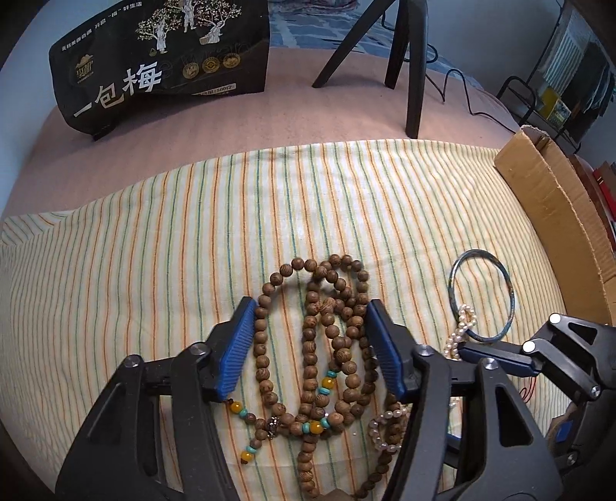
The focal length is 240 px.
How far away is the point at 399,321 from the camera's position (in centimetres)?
12.1

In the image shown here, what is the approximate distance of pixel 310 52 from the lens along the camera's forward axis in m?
0.29

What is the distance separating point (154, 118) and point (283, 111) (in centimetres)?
13.7

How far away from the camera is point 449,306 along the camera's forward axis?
12.8 cm

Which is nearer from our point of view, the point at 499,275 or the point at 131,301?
the point at 131,301

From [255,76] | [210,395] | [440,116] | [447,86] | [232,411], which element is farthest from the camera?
[447,86]

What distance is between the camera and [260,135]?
0.18 metres

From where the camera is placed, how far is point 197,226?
13.3 centimetres

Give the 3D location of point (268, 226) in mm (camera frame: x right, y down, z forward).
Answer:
(-24, -10, 139)

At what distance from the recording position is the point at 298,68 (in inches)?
10.14

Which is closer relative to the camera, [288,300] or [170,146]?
[288,300]

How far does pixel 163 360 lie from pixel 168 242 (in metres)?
0.08

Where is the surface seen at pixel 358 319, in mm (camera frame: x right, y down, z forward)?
(26, 39, 116)

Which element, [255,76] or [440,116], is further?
[440,116]

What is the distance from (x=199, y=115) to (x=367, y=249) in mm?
195

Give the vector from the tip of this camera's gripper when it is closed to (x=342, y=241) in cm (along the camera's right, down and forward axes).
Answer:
(2.0, -3.6, 0.9)

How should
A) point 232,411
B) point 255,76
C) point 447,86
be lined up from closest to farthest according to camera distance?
point 232,411 → point 255,76 → point 447,86

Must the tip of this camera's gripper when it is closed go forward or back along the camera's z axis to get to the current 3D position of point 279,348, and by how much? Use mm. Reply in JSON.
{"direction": "back", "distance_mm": 21}

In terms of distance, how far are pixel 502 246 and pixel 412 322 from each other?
12.0 centimetres

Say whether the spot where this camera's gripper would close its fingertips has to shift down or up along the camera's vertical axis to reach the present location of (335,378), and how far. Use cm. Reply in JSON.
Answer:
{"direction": "down", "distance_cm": 3.2}

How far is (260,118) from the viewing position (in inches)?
7.54

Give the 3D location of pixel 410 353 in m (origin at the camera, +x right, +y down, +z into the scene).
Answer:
(0.037, 0.039, 0.074)

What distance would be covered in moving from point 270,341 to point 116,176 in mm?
182

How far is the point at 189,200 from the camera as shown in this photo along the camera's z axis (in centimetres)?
14.0

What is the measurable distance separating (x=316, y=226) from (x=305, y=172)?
4.4 cm

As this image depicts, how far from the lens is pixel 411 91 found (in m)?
0.19

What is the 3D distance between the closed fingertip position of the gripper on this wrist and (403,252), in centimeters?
6.8
